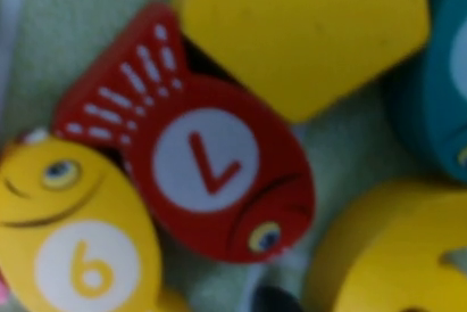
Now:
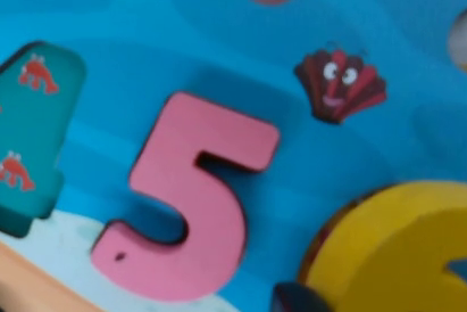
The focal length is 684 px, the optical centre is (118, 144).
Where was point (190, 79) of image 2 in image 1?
out of view
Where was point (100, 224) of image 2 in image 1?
out of view
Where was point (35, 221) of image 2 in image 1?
out of view
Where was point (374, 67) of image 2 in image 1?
out of view
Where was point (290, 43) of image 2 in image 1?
out of view
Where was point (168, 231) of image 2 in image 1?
out of view
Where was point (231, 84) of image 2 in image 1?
out of view
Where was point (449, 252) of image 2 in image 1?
moved
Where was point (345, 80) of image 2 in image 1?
out of view
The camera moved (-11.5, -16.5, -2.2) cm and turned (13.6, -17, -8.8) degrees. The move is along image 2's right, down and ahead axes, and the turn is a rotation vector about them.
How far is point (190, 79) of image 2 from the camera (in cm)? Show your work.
Same point in image 1: out of view, so can't triangulate
Estimated depth ≈ 13.0 cm
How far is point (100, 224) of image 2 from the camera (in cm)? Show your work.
Same point in image 1: out of view, so can't triangulate
Estimated depth ≈ 13.5 cm
